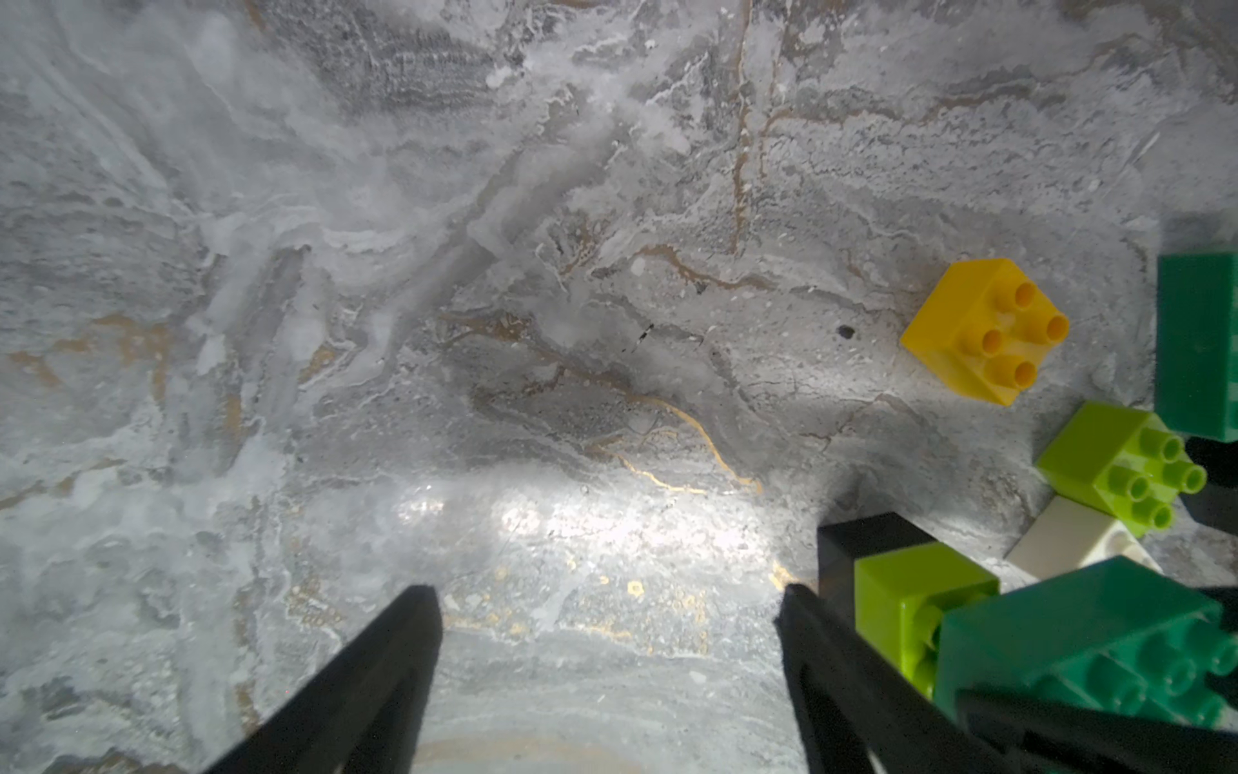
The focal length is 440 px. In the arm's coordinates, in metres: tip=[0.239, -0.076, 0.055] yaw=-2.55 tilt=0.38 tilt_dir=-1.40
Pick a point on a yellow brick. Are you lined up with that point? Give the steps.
Yellow brick: pixel (986, 329)
Where the gripper would land: (587, 514)
Gap right in the image ≈ 0.118 m
Gap up in the image ≈ 0.056 m
Image right, in the arm's axes = (cos(yaw), sin(yaw)) = (cos(-2.55), sin(-2.55)) = (-0.830, -0.558)
Image up, in the arm's axes = (-sin(yaw), cos(yaw)) = (0.558, -0.830)
Move = gap right × image right + gap up × image up = 0.118 × (-0.830, -0.558) + 0.056 × (0.558, -0.830) = (-0.067, -0.112) m
Target = tip + move = (0.239, -0.076) + (-0.067, -0.112) = (0.172, -0.188) m
Distance to move = √((-0.067)² + (-0.112)²) = 0.131 m
Lined up (within 0.02 m)? 0.131 ≥ 0.02, so no
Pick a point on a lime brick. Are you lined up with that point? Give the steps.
Lime brick: pixel (917, 582)
Where the gripper would land: (587, 514)
Gap right in the image ≈ 0.090 m
Gap up in the image ≈ -0.010 m
Image right, in the arm's axes = (cos(yaw), sin(yaw)) = (cos(-2.55), sin(-2.55)) = (-0.830, -0.558)
Image up, in the arm's axes = (-sin(yaw), cos(yaw)) = (0.558, -0.830)
Move = gap right × image right + gap up × image up = 0.090 × (-0.830, -0.558) + (-0.010) × (0.558, -0.830) = (-0.080, -0.042) m
Target = tip + move = (0.239, -0.076) + (-0.080, -0.042) = (0.159, -0.118) m
Distance to move = √((-0.080)² + (-0.042)²) = 0.090 m
Lined up (within 0.02 m)? 0.090 ≥ 0.02, so no
